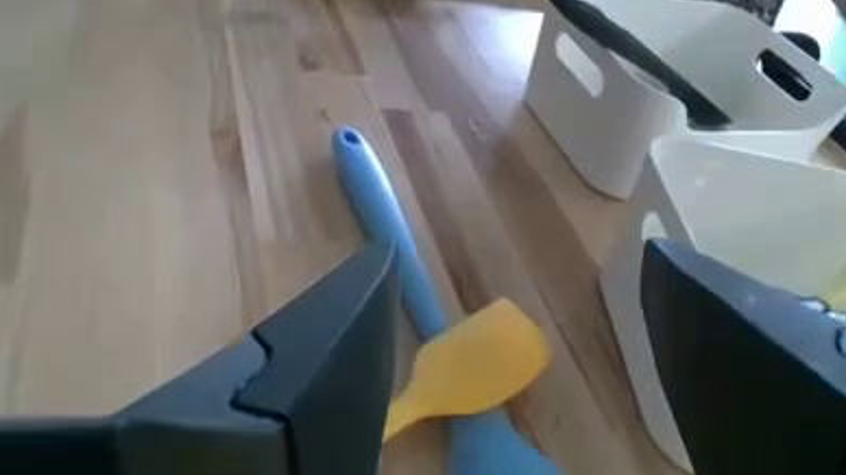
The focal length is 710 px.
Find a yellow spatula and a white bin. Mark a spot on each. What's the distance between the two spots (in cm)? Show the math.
Yellow spatula: at (482, 360), depth ~ 28.4 cm
White bin: at (605, 110), depth ~ 41.9 cm
Offset in the image plane ~ 13.1 cm
Depth offset = 41.9 - 28.4 = 13.5 cm
Total distance = sqrt(offset in the image plane**2 + depth offset**2) = sqrt(13.1**2 + 13.5**2) = 18.8 cm
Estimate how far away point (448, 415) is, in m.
0.278
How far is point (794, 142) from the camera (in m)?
0.464
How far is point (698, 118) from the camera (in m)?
0.528
